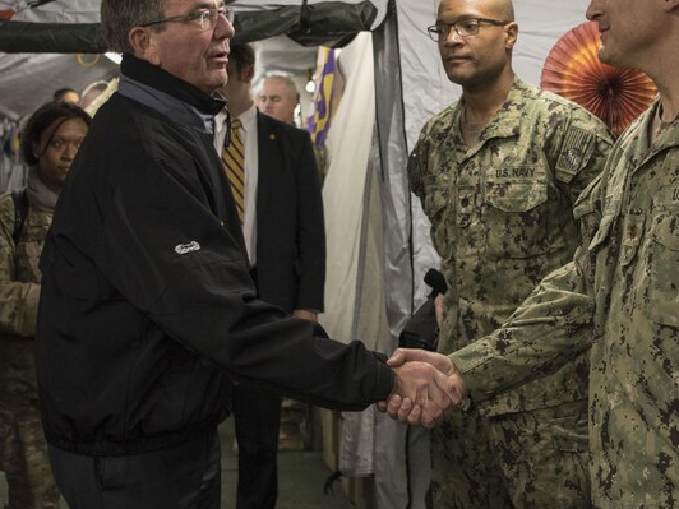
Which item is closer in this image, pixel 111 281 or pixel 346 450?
pixel 111 281

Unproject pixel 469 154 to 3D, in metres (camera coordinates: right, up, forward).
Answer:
(0.43, 0.33, 3.30)

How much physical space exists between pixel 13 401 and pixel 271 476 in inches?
42.7

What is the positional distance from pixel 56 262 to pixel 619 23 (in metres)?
1.30

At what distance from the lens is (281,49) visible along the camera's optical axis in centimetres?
855

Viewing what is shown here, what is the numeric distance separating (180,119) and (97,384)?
0.61 meters

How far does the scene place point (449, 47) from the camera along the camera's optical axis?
330cm

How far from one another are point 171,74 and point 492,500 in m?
1.79

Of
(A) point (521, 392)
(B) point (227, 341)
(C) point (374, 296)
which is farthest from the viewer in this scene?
(C) point (374, 296)

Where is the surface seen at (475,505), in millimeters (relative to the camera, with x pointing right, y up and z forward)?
(446, -816, 3310)

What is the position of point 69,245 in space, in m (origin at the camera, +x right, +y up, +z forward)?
(-0.58, 0.02, 2.22)

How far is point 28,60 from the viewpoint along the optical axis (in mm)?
8290

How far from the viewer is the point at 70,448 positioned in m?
2.23

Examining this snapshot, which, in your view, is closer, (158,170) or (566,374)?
(158,170)

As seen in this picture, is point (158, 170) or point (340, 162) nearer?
point (158, 170)

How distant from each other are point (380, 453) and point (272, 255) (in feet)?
3.02

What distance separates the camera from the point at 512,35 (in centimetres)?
333

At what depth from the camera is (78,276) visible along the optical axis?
2.19m

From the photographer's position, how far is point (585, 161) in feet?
10.2

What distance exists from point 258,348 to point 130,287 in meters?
0.29

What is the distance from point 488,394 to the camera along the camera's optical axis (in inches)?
93.2

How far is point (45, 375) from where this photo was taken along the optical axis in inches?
88.5

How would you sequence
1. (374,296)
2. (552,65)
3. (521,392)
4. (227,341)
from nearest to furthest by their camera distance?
(227,341) → (521,392) → (552,65) → (374,296)
